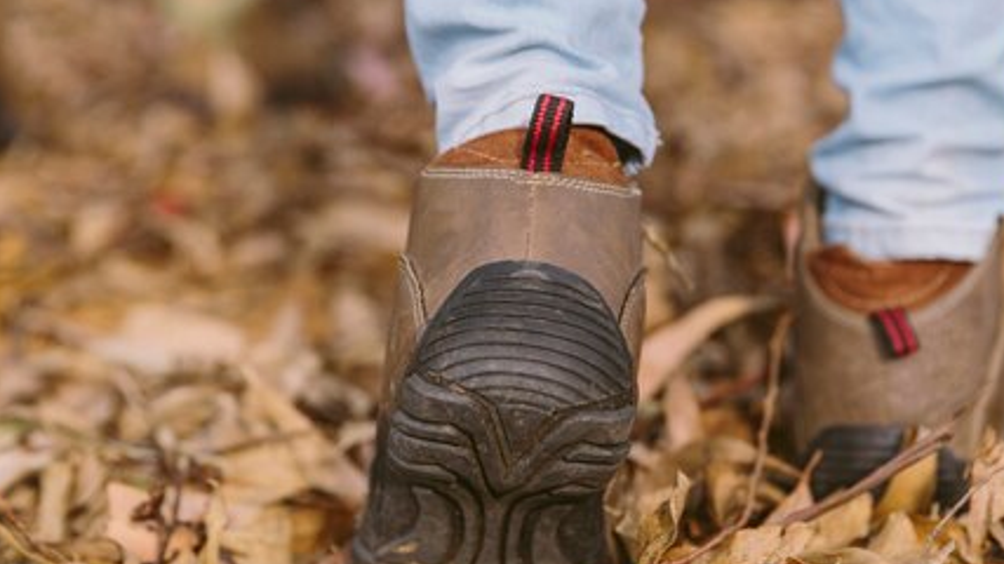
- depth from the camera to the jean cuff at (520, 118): 83.4 cm
